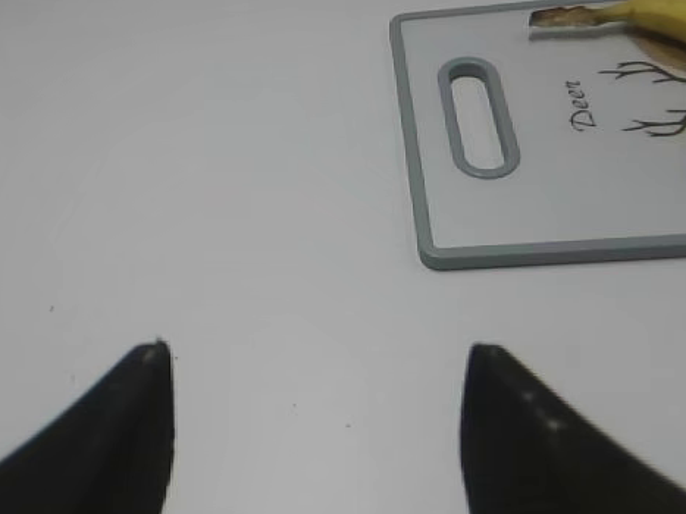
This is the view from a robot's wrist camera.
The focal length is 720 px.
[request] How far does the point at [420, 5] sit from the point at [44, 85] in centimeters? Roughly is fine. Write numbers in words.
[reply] twenty-nine centimetres
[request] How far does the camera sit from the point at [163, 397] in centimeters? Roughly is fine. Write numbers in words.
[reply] eleven centimetres
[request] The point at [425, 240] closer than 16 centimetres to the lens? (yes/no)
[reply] no
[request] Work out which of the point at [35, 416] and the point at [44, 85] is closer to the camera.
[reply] the point at [35, 416]
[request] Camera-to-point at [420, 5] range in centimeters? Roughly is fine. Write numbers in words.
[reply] fifty-five centimetres
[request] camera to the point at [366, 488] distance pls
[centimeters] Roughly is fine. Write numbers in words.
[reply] thirty-four centimetres
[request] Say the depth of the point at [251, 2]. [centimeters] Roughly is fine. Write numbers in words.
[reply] fifty-seven centimetres
